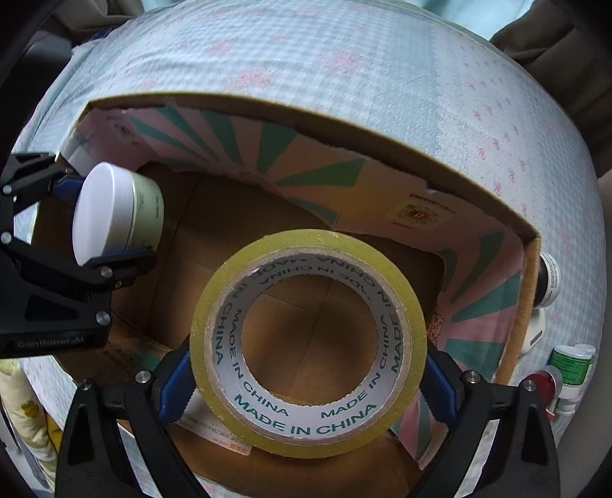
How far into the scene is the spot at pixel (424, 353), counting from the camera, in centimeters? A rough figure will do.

Roughly 8 centimeters

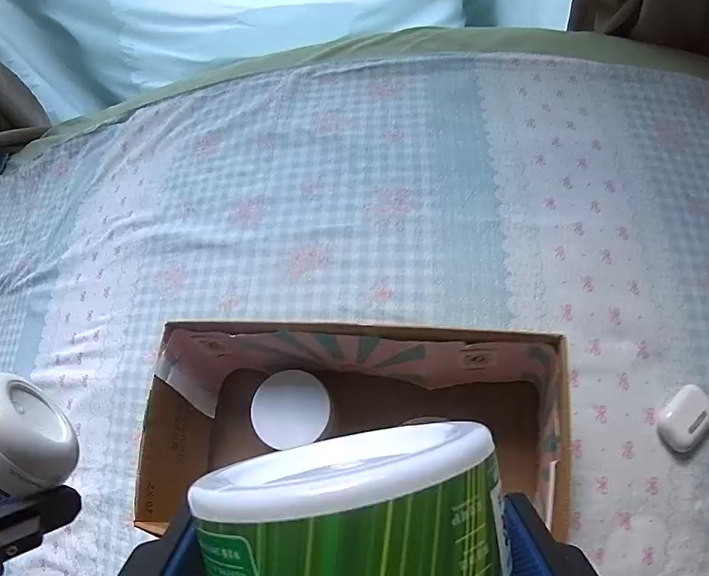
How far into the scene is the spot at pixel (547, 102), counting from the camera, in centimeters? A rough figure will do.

Roughly 51 centimeters

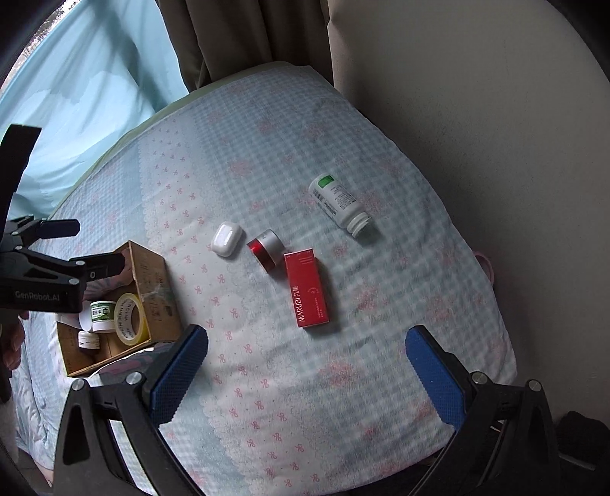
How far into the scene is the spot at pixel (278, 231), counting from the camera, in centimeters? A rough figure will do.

Roughly 38 centimeters

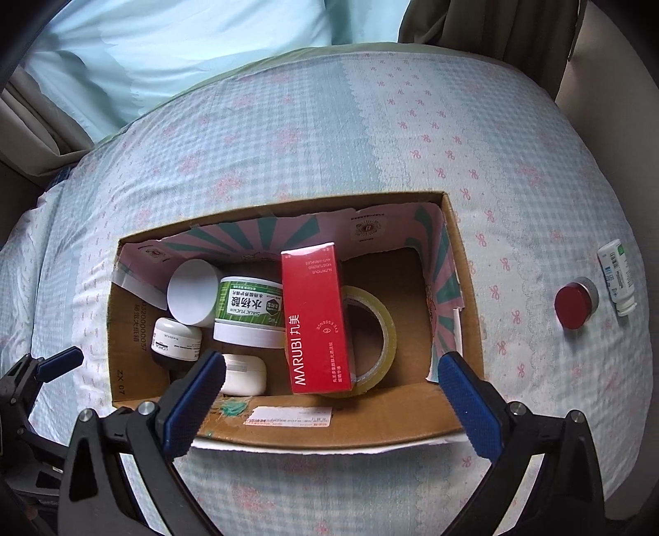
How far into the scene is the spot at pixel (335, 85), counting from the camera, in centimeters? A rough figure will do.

Roughly 34 centimeters

